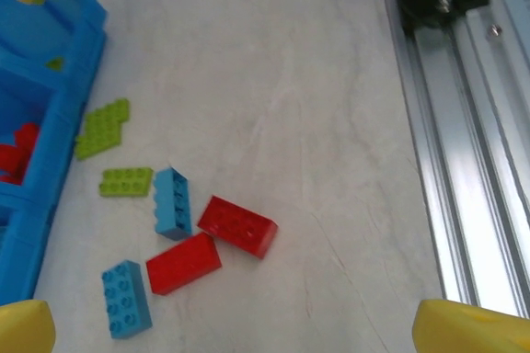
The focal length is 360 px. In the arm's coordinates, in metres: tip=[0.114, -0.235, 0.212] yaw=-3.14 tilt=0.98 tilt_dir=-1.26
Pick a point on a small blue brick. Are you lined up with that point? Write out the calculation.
Small blue brick: at (128, 311)
Spot straight below the gripper: (346, 344)
Gap right in the picture ≈ -0.180 m
Gap up in the picture ≈ 0.030 m
Picture right, in the arm's axes = (cos(yaw), sin(yaw)) = (cos(-3.14), sin(-3.14)) = (-1.000, -0.002)
Picture up, in the arm's axes = (-sin(yaw), cos(yaw)) = (0.002, -1.000)
Move = gap right × picture right + gap up × picture up = -0.180 × (-1.000, -0.002) + 0.030 × (0.002, -1.000) = (0.180, -0.030) m
Goal = tip + move = (0.114, -0.235) + (0.180, -0.030) = (0.294, -0.265) m
Distance to move = √(0.180² + (-0.030)²) = 0.182 m
Lined up (within 0.02 m)? 0.182 ≥ 0.02, so no
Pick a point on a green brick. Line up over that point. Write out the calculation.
Green brick: at (120, 182)
Spot straight below the gripper: (346, 344)
Gap right in the picture ≈ -0.217 m
Gap up in the picture ≈ 0.168 m
Picture right, in the arm's axes = (cos(yaw), sin(yaw)) = (cos(-3.14), sin(-3.14)) = (-1.000, -0.002)
Picture up, in the arm's axes = (-sin(yaw), cos(yaw)) = (0.002, -1.000)
Move = gap right × picture right + gap up × picture up = -0.217 × (-1.000, -0.002) + 0.168 × (0.002, -1.000) = (0.217, -0.168) m
Goal = tip + move = (0.114, -0.235) + (0.217, -0.168) = (0.331, -0.403) m
Distance to move = √(0.217² + (-0.168)²) = 0.274 m
Already lined up (within 0.02 m)? 0.274 ≥ 0.02, so no
